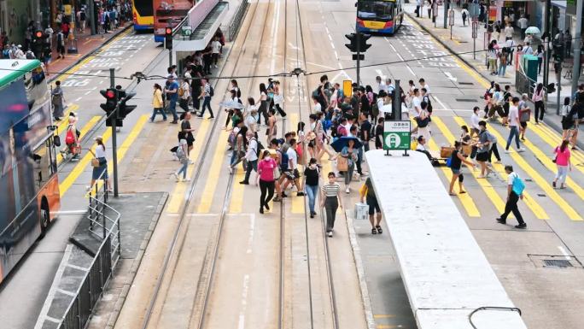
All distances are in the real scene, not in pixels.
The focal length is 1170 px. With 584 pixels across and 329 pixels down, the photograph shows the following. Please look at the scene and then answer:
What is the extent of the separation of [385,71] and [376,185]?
1147 inches

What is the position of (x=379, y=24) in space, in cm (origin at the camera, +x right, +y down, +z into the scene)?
(471, -754, 6319)

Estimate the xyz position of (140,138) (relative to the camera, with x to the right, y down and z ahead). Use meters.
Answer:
(-4.80, -0.81, 37.19)

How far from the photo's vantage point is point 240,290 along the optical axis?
74.8ft

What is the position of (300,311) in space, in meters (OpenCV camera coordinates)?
(0.17, 2.71, 21.62)

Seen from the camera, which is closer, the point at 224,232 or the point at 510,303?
the point at 510,303

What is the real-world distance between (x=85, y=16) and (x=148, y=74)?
20.7 meters

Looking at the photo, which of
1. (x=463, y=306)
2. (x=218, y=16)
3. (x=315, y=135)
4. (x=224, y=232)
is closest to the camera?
(x=463, y=306)

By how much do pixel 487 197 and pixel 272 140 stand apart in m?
5.75

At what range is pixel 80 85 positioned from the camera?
47.9 meters

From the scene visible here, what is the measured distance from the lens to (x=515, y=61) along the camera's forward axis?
52219 millimetres

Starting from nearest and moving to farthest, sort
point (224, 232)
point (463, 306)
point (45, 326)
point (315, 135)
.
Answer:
point (463, 306)
point (45, 326)
point (224, 232)
point (315, 135)

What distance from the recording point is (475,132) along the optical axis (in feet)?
114

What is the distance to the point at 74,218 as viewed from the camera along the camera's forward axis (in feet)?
93.1

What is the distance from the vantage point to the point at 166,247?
84.4 ft

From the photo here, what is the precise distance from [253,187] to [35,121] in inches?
279

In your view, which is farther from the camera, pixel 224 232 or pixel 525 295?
pixel 224 232

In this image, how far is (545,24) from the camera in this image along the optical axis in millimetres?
58688

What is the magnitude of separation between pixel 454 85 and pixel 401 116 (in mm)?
13256

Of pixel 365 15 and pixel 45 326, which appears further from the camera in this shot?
pixel 365 15

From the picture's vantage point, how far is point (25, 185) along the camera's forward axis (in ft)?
81.0

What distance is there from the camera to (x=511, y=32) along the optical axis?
57125 millimetres

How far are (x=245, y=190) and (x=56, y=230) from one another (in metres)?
5.56
